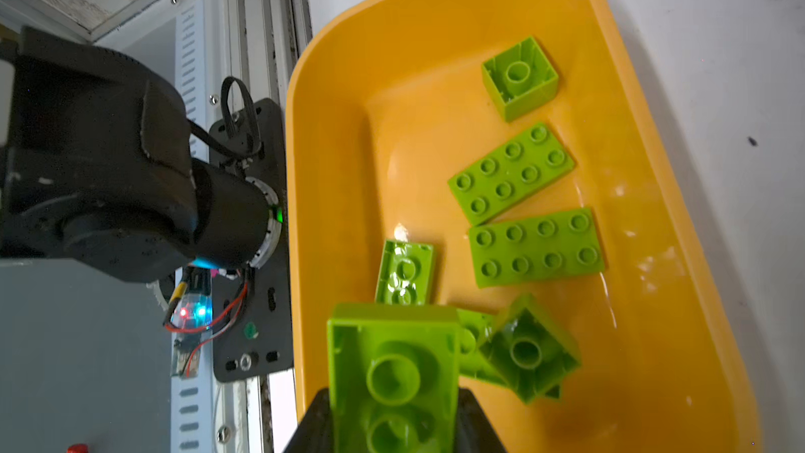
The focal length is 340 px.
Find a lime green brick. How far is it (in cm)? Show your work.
Location: (523, 165)
Opposite edges: (495, 149), (525, 198)
Apparent size = √((525 - 495)² + (198 - 149)²) = 57 px
True size ≈ 3.2 cm
Depth = focal length × true size / apparent size = 340 × 3.2 / 57 = 19.1 cm
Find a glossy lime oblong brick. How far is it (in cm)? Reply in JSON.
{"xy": [546, 247], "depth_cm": 17.8}
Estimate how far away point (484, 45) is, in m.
0.219
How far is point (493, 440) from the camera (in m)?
0.073
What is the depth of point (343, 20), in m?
0.197
